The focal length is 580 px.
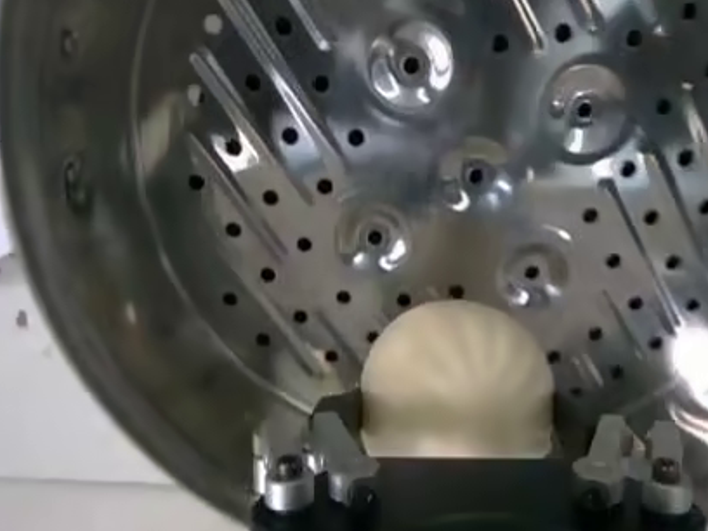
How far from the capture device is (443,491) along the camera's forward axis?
0.150 m

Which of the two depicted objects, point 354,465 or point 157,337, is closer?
point 354,465

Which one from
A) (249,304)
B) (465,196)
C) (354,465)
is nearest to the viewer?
(354,465)

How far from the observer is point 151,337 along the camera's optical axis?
24.1cm

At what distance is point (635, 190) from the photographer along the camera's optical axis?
0.743 ft

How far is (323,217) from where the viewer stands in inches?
9.85

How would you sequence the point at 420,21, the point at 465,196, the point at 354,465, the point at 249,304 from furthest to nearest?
the point at 249,304, the point at 465,196, the point at 420,21, the point at 354,465

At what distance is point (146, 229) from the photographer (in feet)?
0.821

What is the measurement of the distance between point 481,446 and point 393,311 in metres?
0.072

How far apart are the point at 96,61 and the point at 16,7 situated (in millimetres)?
42

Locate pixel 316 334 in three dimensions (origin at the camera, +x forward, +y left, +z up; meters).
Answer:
(0.271, 0.016, -0.032)

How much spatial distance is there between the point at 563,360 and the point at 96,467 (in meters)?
0.409

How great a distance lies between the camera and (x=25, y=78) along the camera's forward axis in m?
0.176

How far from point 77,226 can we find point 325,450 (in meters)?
0.118

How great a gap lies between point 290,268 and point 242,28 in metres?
0.098

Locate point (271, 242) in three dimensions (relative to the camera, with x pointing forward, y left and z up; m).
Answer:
(0.258, 0.035, 0.010)

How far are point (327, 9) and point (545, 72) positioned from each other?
8.6cm

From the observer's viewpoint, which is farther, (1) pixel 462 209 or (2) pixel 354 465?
(1) pixel 462 209

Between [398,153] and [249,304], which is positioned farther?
[249,304]

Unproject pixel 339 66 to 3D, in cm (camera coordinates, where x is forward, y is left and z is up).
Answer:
(22.6, 0.5, 7.7)

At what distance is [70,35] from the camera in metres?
0.187

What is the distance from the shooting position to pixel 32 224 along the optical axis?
19.1 cm

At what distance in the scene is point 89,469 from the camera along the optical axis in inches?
19.73
